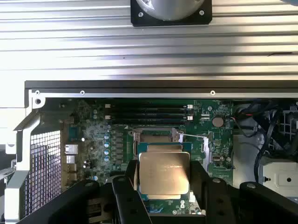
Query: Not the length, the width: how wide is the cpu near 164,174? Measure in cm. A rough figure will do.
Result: 4 cm
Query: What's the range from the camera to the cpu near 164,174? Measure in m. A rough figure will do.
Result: 0.14 m
